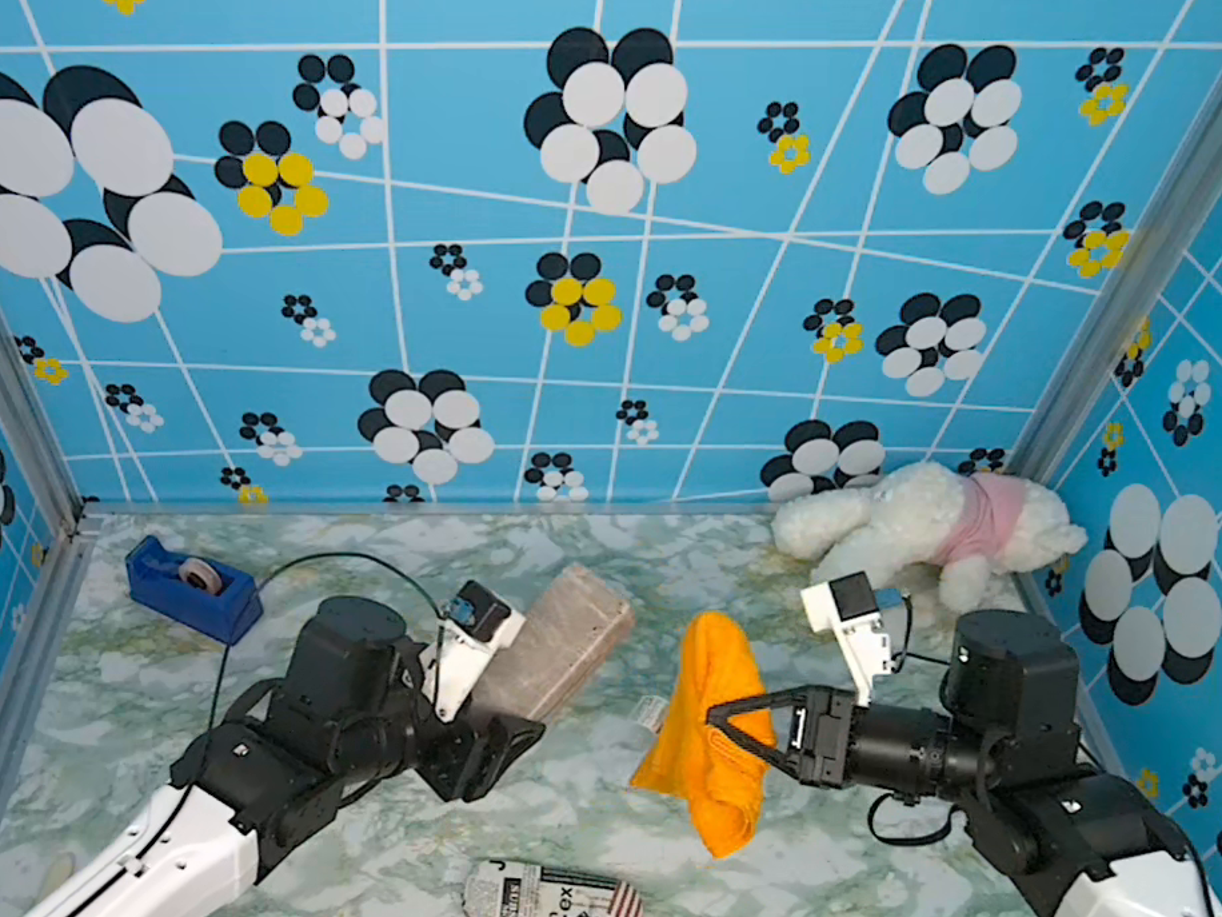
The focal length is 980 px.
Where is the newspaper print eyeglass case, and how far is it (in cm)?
(572, 905), 87.1 cm
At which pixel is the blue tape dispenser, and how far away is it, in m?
(202, 597), 1.072 m
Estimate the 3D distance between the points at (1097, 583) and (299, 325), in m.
0.925
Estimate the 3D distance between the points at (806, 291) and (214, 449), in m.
0.701
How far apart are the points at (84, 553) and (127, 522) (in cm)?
6.3
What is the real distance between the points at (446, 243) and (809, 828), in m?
0.689
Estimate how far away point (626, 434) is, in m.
1.194
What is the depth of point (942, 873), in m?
0.927
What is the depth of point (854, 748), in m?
0.646
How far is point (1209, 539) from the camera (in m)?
0.928
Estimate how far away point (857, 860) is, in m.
0.939
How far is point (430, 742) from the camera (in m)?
0.674
